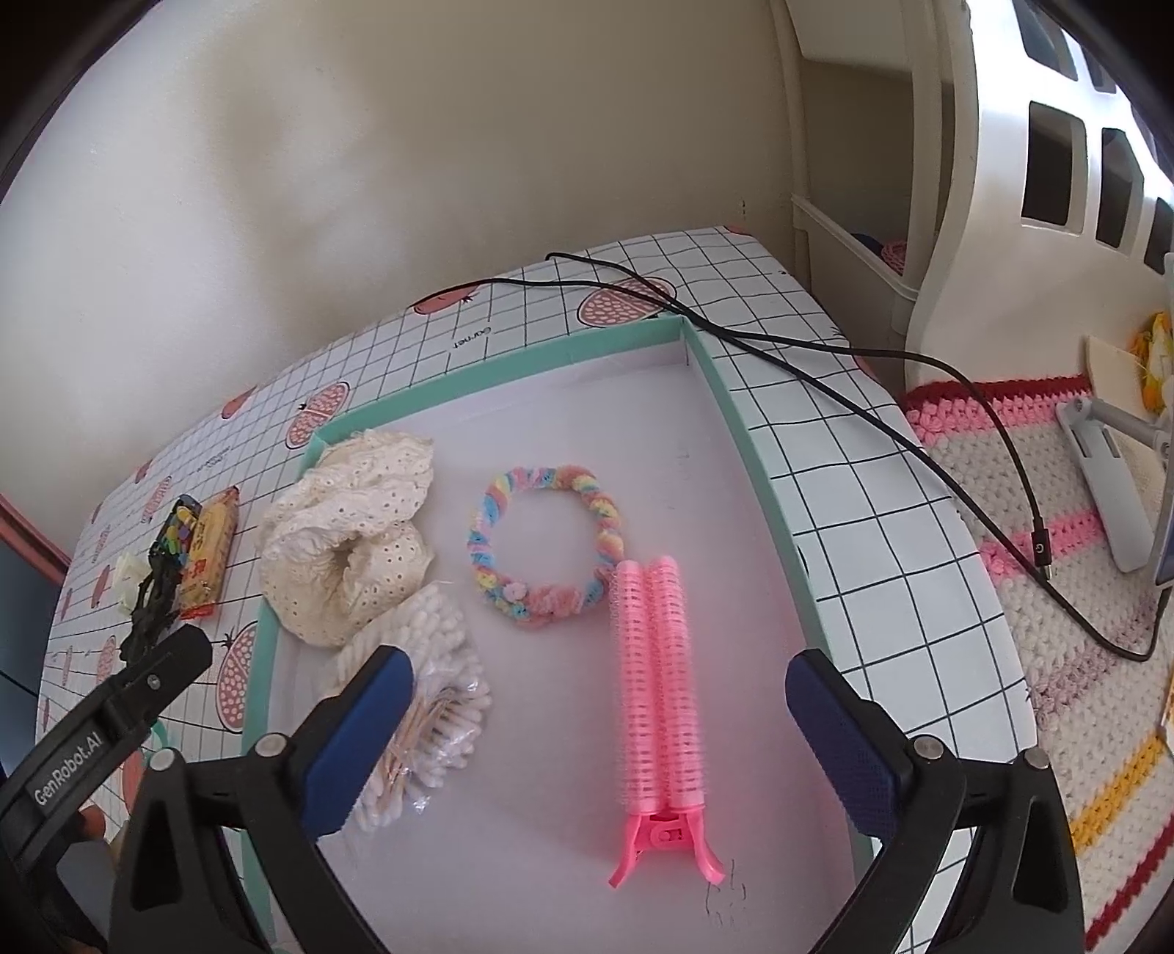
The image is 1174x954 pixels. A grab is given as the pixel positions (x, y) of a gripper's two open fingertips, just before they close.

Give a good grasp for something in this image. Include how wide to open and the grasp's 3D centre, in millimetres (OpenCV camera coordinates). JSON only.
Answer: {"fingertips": [[588, 726], [729, 717]], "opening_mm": 47, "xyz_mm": [20, 67, 136]}

